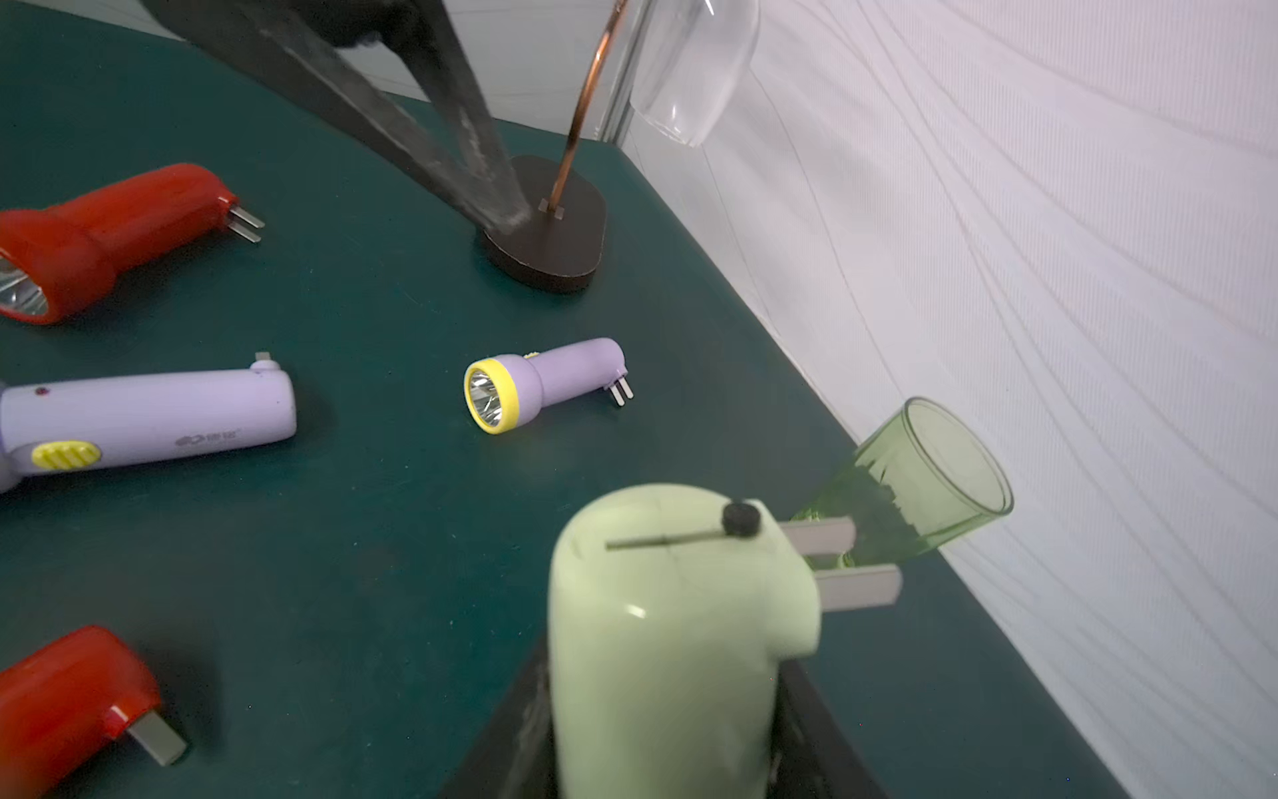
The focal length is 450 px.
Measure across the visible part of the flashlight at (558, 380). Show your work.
Actual span ≈ 12.3 cm
Edge pixels: (467, 401), (625, 366)
Apparent span = √((625 − 467)² + (401 − 366)²) = 162 px
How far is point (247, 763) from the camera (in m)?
0.17
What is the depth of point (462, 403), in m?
0.32
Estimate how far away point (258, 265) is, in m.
0.31
